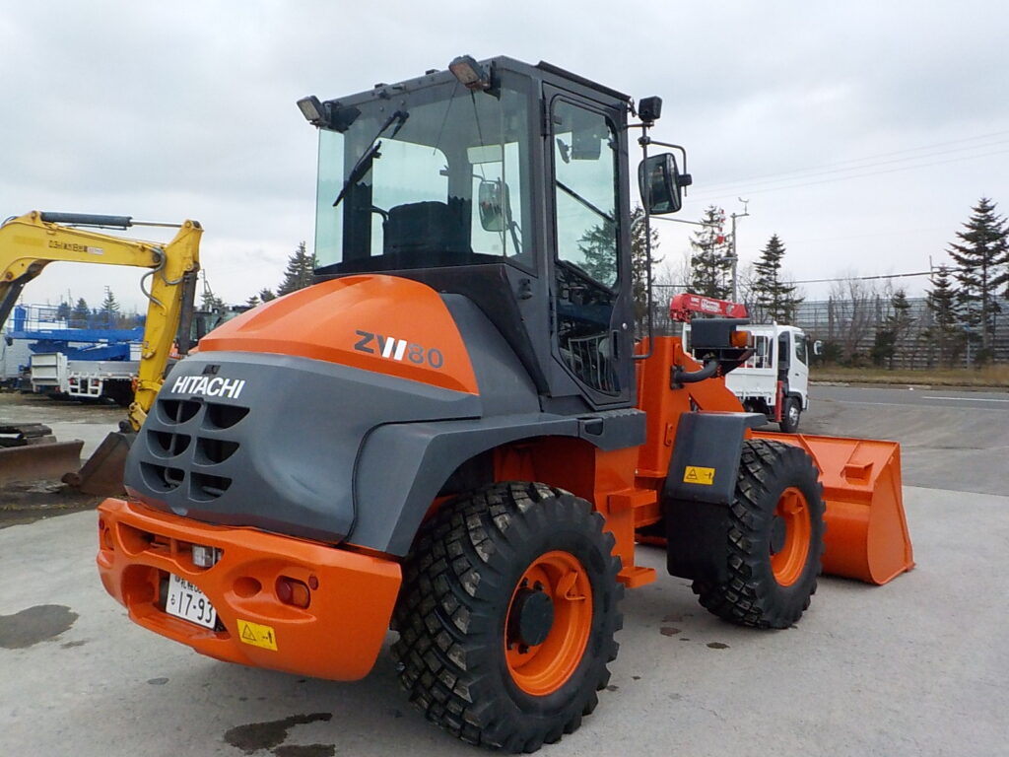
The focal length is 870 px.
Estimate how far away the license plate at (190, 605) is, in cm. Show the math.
Edge pixels: (166, 592), (216, 612)
True size: about 19.1 cm
Size in pixels = sqrt((216 - 166)^2 + (612 - 592)^2) = 54 px
Depth = focal length * true size / size in pixels = 870 * 19.1 / 54 = 307.7 cm
